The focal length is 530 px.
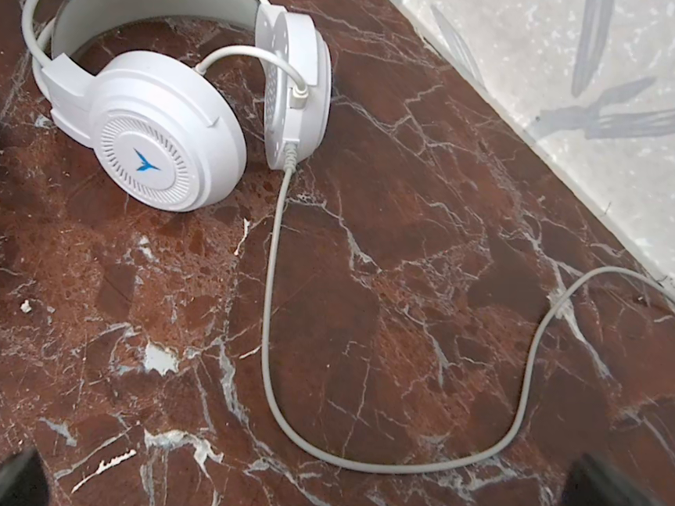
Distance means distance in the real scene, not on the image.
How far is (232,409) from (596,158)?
0.390 m

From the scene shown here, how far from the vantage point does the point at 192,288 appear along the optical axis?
325 mm

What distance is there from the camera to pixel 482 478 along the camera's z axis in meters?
0.341

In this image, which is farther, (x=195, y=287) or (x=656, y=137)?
(x=656, y=137)

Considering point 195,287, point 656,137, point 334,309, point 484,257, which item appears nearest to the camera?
point 195,287

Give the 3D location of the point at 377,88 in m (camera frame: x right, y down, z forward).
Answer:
(0.034, -0.138, 0.461)

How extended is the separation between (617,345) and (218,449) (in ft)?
0.989

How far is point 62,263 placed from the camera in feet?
0.998

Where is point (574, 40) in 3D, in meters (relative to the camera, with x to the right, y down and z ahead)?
(0.208, -0.178, 0.464)

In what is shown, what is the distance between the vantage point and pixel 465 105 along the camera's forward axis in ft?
1.609

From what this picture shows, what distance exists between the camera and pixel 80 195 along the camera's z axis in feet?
1.065

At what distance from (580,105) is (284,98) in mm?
306

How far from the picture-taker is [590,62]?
1.523 ft

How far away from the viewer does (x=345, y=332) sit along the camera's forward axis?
34.9 cm

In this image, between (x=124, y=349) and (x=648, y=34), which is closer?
(x=124, y=349)

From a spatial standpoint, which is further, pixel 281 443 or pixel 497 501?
pixel 497 501

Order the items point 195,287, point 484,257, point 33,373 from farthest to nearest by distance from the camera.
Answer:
point 484,257 > point 195,287 > point 33,373

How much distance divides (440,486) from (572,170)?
32.1 cm

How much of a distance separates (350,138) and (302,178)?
2.43 inches

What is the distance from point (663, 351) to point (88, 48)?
19.21 inches

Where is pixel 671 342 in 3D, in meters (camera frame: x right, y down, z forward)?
(0.255, 0.061, 0.443)

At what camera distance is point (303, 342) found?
13.25 inches

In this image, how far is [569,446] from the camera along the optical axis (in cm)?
37.1
